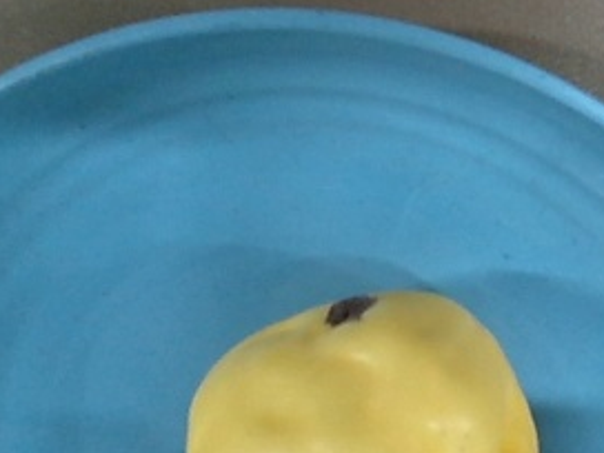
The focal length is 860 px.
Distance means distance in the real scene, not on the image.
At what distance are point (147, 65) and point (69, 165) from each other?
1.01 inches

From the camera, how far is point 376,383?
0.127m

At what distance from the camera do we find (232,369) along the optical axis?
0.137m

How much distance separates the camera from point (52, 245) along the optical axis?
0.541 feet

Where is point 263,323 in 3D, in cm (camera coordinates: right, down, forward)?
(-0.7, 1.8, 16.5)

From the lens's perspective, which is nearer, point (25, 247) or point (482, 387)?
point (482, 387)

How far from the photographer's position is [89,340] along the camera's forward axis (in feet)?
0.560

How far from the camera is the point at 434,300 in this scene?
0.142 metres

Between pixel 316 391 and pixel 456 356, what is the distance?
0.023 metres

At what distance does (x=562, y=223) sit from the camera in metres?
0.144

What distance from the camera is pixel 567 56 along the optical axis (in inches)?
5.70

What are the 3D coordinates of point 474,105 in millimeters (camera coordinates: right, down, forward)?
(28, -20, 139)

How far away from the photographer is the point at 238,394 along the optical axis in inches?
5.24

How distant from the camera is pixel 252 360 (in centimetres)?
13.6

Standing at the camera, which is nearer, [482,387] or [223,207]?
[482,387]

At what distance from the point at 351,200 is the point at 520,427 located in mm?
49

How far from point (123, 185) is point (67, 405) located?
4.7 cm

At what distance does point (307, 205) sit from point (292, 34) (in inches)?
1.34

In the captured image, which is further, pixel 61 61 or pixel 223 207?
pixel 223 207

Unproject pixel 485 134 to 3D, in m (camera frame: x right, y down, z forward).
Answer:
(0.031, -0.015, 0.141)

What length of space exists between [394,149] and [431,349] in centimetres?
3.6
